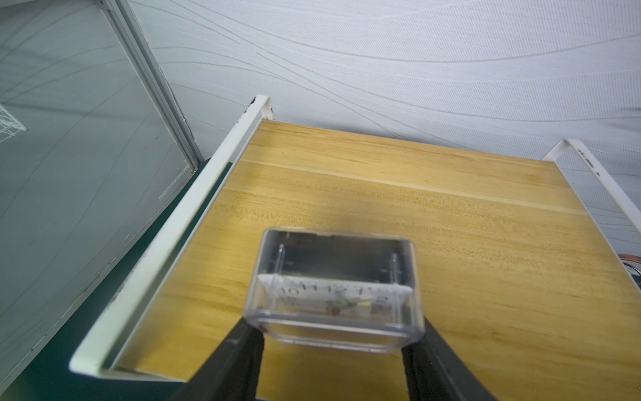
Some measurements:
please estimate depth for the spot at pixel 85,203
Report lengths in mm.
Somewhere near 436 millimetres.

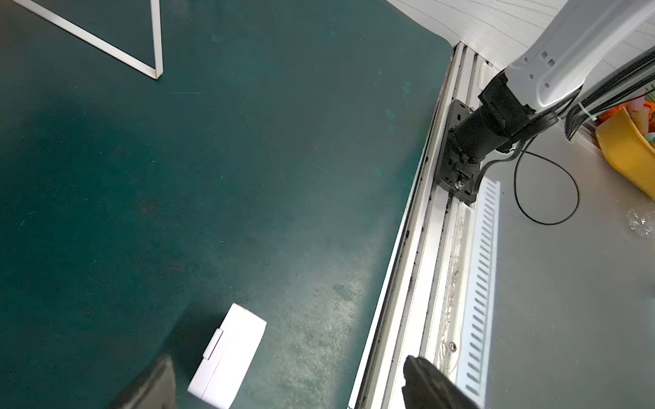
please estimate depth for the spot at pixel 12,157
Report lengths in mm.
Somewhere near 220 millimetres.

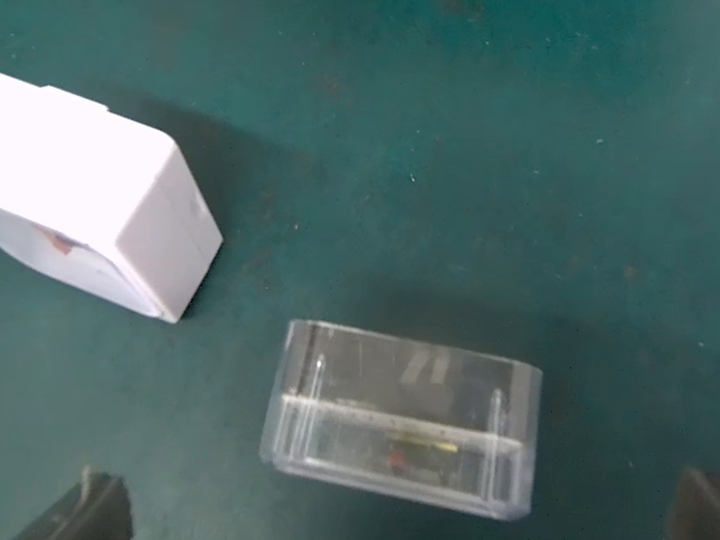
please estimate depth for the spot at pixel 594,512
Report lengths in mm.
Somewhere near 178 millimetres.

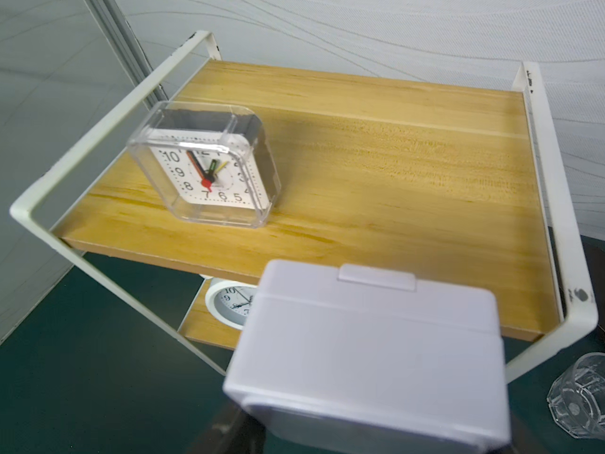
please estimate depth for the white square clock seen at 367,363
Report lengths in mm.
Somewhere near 70 millimetres.

